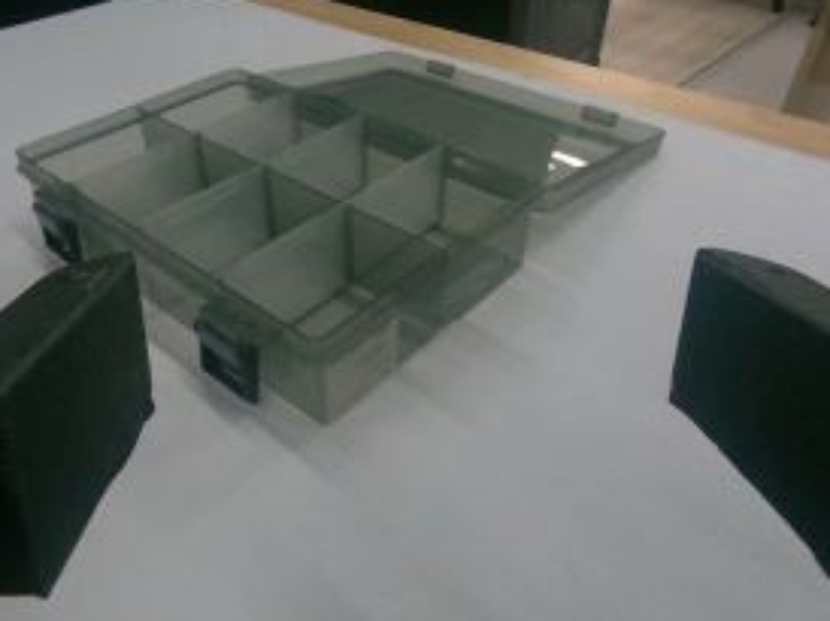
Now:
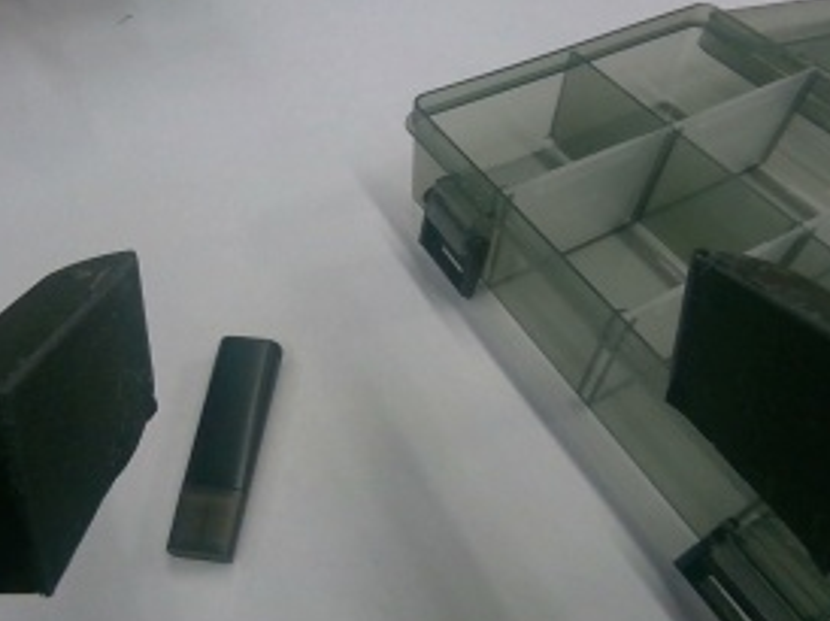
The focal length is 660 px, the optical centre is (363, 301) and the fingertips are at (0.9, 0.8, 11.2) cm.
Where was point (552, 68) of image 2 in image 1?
[128, 121]
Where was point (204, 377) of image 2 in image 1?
out of view
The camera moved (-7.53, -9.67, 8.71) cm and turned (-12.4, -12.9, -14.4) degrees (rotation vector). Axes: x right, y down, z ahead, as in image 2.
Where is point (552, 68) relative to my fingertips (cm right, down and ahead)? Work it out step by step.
Same point in image 1: (128, 121)
Lens distortion: small
Corrected for the turn = (128, 121) rotated by (12.4, 12.9, 14.4) degrees = (342, -70)
Shift in x = 342 - 552 = -210 px
Pixels from centre = 342 - 363 = -21 px
Depth = (focal length · move right - pixels from centre · move ahead) / shift = (660 · (-7.53) - (-21) · 8.71) / (-210) = (-4969.8 - (-182.91)) / (-210) = -4786.89 / (-210) = 22.8 cm
Right of the camera = (x - centre x) · depth / focal length = (552 - 363) · 22.8 / 660 = 6.5 cm
Down from the camera = (y - centre y) · depth / focal length = (68 - 301) · 22.8 / 660 = -8.0 cm
Offset = (right, down, depth) - fingertips = (6.5, -8.0, 22.8) - (0.9, 0.8, 11.2) = (5.6, -8.8, 11.6) cm
Between the fingers? no
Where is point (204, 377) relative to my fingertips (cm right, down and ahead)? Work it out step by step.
Same point in image 1: out of view, so can't triangulate
Depth ≈ 19.3 cm
Right of the camera = (x - centre x) · depth / focal length = (204 - 363) · 19.3 / 660 = -4.6 cm
Down from the camera = (y - centre y) · depth / focal length = (377 - 301) · 19.3 / 660 = 2.2 cm
Offset = (right, down, depth) - fingertips = (-4.6, 2.2, 19.3) - (0.9, 0.8, 11.2) = (-5.5, 1.4, 8.1) cm
Between the fingers? no
